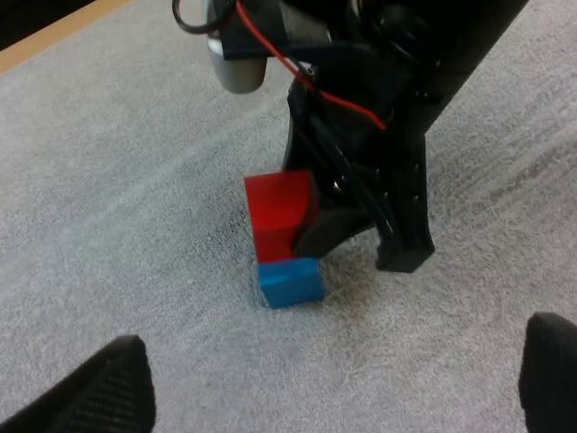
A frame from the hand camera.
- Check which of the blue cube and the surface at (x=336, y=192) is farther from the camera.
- The blue cube
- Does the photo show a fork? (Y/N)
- N
